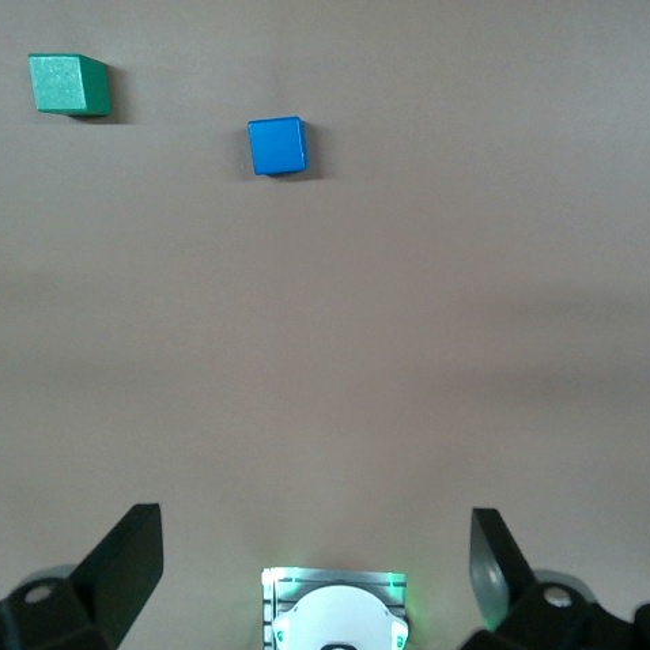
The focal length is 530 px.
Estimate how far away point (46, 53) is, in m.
0.47
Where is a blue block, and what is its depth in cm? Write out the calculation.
Position in the image: (279, 152)
Edges: (275, 119), (281, 173)
Size in pixels = √((281 - 275)² + (173 - 119)²) = 54 px
Actual size ≈ 4.9 cm
Depth = focal length · actual size / size in pixels = 530 · 4.9 / 54 = 48.1 cm
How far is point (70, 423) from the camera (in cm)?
64.6
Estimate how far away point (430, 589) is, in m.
0.72
